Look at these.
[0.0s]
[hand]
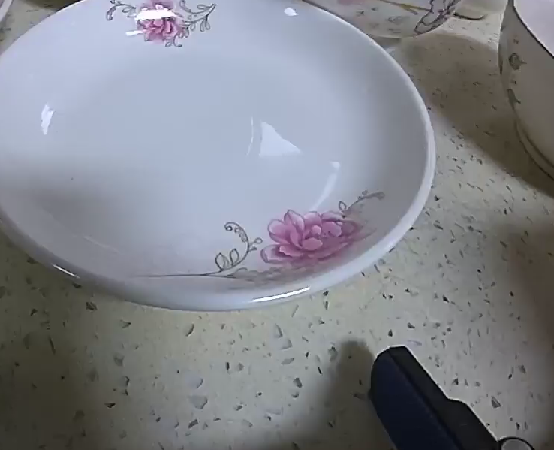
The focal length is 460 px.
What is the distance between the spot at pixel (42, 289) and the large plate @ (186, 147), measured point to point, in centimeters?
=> approx. 6.6 centimetres
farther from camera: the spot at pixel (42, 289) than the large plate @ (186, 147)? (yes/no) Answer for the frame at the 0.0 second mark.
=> no
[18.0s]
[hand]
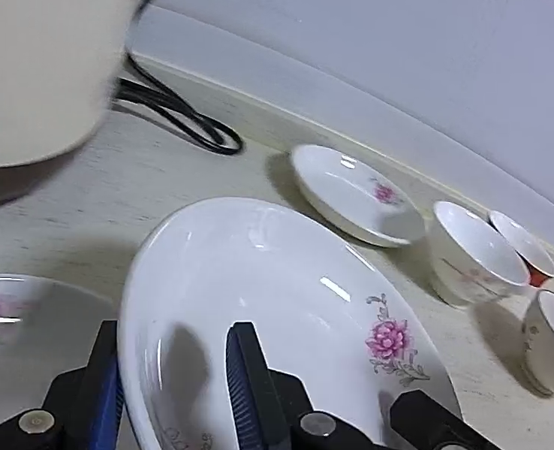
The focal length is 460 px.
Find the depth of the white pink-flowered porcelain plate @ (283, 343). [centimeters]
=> approx. 16.5 centimetres
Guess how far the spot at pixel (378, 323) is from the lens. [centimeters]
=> approx. 19.6 centimetres
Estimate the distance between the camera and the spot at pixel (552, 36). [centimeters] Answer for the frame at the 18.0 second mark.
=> approx. 43.8 centimetres
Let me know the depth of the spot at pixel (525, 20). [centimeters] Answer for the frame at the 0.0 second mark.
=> approx. 17.3 centimetres
